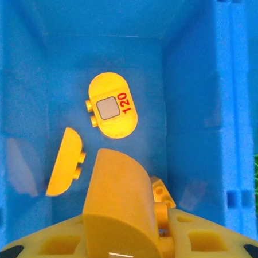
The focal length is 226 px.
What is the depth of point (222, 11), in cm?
14.6
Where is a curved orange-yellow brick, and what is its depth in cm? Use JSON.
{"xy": [116, 206], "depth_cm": 5.9}
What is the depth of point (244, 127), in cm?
14.5
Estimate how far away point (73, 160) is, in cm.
20.4
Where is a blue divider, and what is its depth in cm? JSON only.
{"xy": [229, 114], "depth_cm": 14.4}
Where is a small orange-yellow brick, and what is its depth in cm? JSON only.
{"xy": [163, 194], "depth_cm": 21.9}
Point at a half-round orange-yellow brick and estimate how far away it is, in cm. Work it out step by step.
Position in the image: (65, 163)
Edges: (59, 194), (77, 134)
Size in the image = sqrt((77 - 59)^2 + (194 - 134)^2) = 63 px
Real size ≈ 5.7 cm
Distance from the camera = focal length * real size / size in the image = 226 * 5.7 / 63 = 20.4 cm
